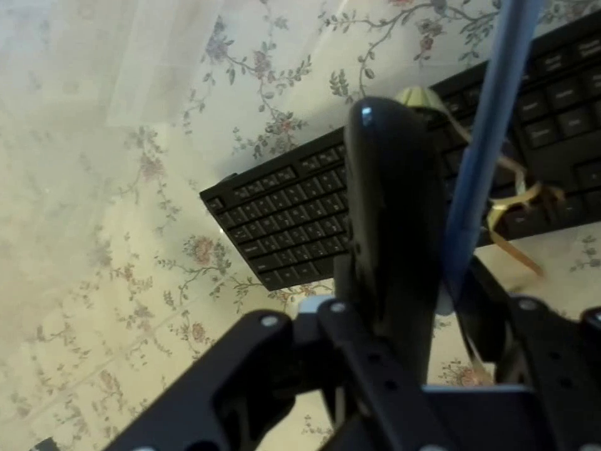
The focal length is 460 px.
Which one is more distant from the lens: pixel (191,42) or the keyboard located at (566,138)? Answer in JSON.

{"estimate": "pixel (191,42)"}

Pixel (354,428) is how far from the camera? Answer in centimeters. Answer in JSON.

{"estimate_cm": 8.5}

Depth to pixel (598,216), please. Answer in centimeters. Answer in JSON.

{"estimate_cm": 29.8}

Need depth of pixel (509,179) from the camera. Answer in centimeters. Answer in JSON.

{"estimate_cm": 31.1}

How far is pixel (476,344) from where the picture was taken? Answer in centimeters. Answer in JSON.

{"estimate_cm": 14.6}

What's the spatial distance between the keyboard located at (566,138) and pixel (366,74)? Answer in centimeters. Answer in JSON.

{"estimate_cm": 17.1}

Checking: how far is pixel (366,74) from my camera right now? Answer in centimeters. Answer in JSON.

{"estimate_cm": 38.6}

